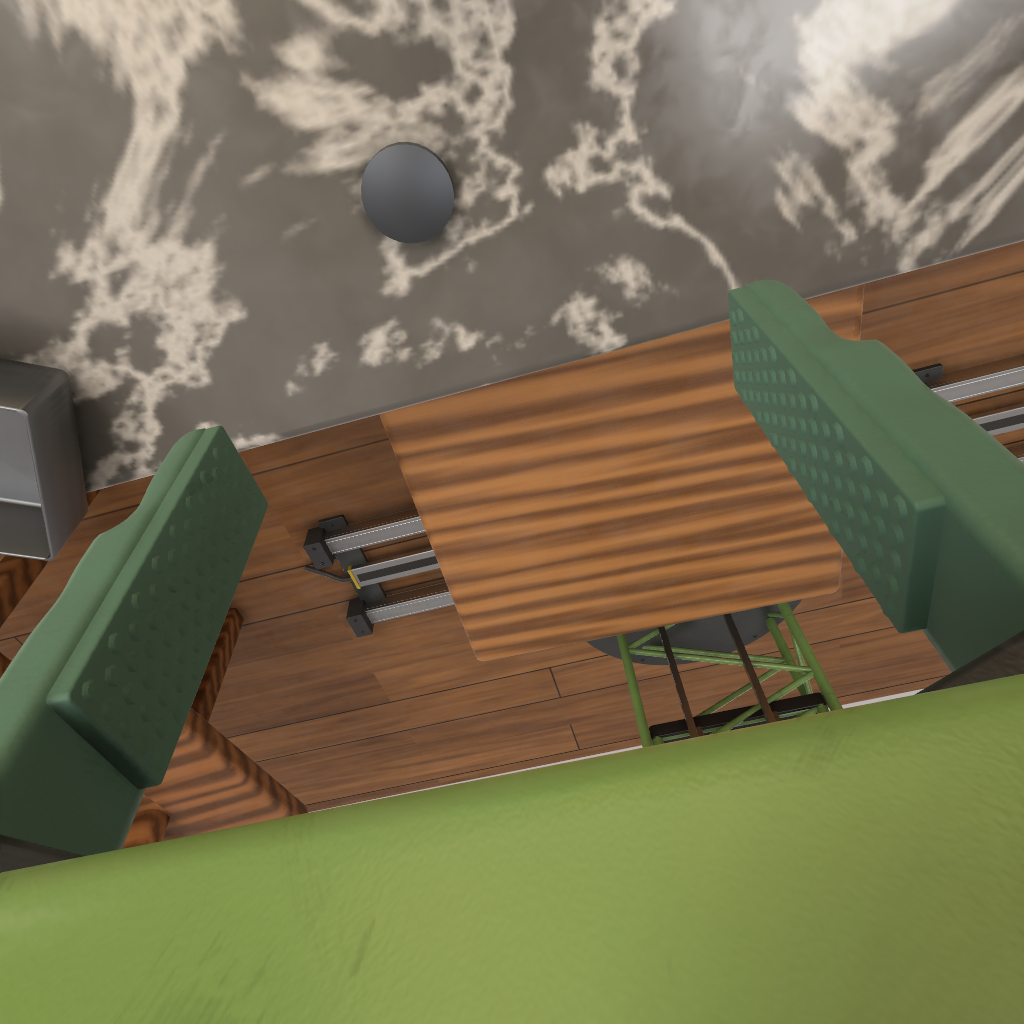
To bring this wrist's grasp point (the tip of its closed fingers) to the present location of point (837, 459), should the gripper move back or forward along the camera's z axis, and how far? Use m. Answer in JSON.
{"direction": "back", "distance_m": 0.049}

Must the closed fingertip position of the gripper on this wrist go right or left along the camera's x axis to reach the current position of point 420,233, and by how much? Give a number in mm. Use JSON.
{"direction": "left", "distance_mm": 50}

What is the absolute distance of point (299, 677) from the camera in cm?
180.1

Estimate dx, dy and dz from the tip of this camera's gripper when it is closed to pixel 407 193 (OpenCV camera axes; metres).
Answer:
(-0.056, -0.169, 0.272)

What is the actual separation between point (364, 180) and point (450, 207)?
0.173 feet

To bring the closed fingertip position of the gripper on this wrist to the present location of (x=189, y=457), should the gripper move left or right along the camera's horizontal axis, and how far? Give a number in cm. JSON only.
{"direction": "left", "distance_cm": 5.6}

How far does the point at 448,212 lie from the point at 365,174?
5.3cm

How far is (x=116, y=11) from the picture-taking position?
367 mm

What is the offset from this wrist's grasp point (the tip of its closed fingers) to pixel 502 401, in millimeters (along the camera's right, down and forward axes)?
(-4, -104, 643)

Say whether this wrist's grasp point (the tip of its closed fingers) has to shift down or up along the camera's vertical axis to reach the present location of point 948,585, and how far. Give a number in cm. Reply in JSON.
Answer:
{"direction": "down", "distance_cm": 3.1}

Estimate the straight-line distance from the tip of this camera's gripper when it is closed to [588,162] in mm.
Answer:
342

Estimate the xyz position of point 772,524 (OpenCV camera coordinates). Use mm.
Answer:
(346, 17, 919)

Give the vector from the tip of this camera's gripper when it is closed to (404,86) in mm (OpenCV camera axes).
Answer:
(-54, -220, 250)

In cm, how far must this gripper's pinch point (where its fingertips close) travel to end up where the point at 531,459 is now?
69.4

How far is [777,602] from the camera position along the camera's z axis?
3.313 ft

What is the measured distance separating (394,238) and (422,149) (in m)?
0.054

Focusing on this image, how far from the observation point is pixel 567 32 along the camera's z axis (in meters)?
0.383

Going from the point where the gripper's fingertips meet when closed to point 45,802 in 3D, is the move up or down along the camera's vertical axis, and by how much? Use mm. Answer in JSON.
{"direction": "down", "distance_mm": 58}

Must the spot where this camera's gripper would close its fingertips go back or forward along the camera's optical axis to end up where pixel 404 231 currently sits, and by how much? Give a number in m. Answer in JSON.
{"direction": "forward", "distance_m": 0.286}

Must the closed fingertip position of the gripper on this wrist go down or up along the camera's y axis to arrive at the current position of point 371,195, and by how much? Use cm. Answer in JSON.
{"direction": "up", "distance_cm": 16.9}
